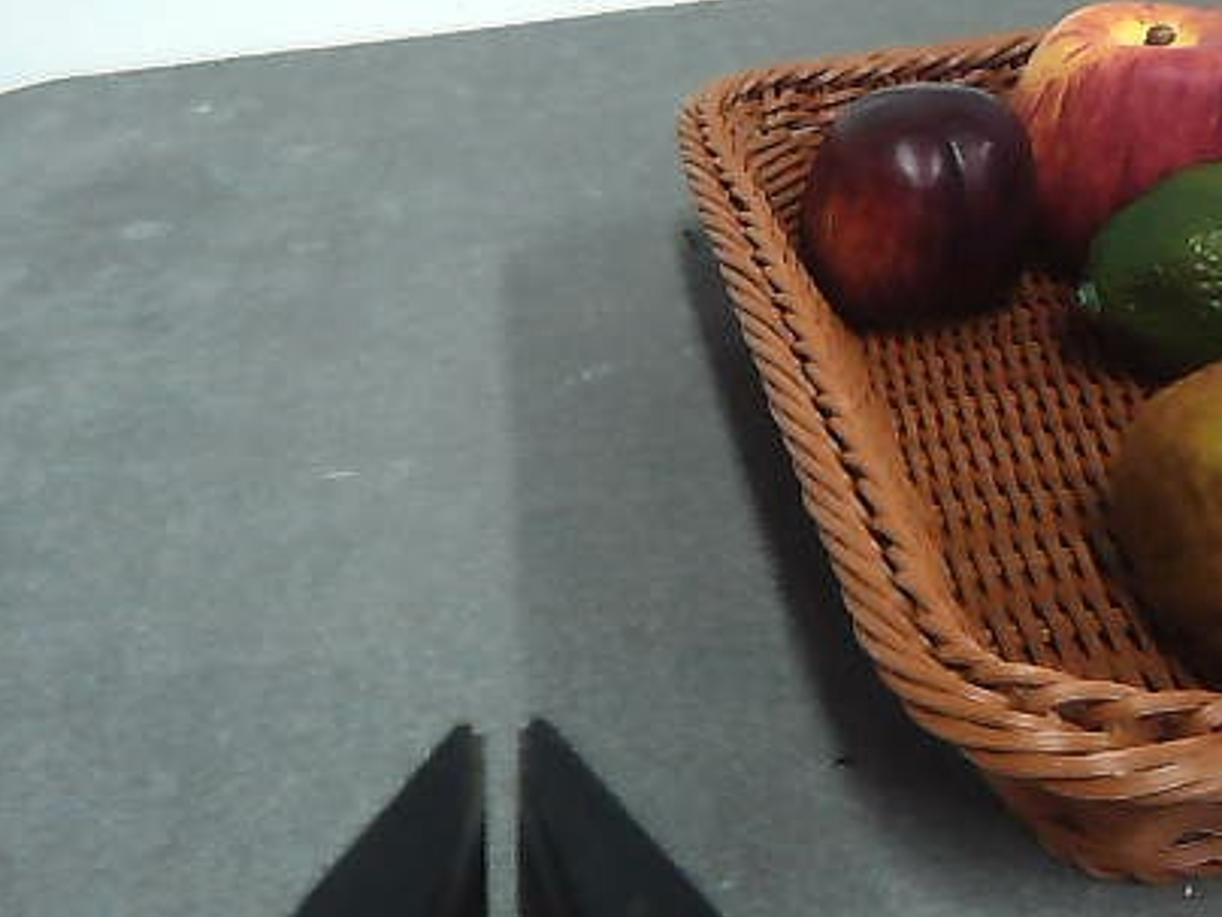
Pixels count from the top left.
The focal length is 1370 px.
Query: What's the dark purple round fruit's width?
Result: ~6.0 centimeters
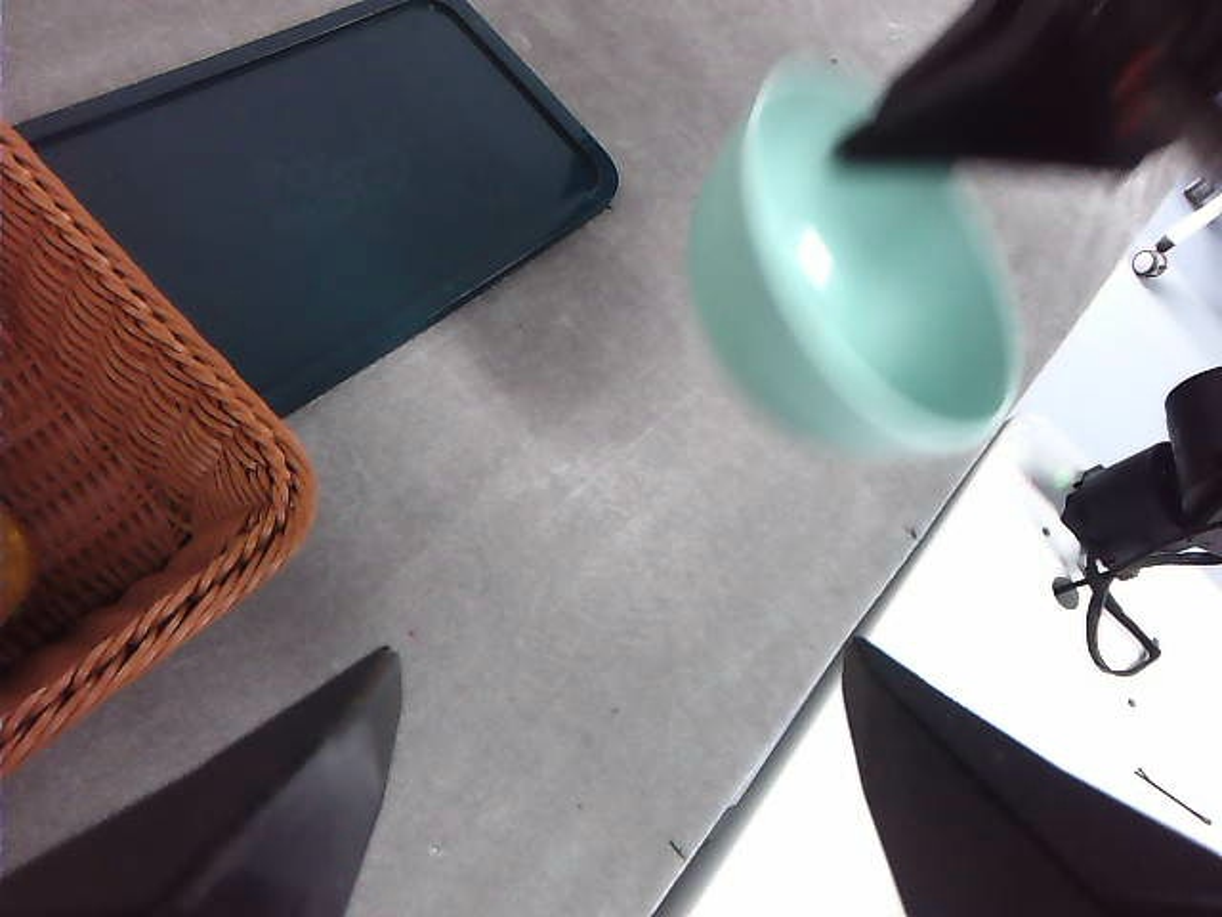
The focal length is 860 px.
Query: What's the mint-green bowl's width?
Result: ~12.9 centimeters
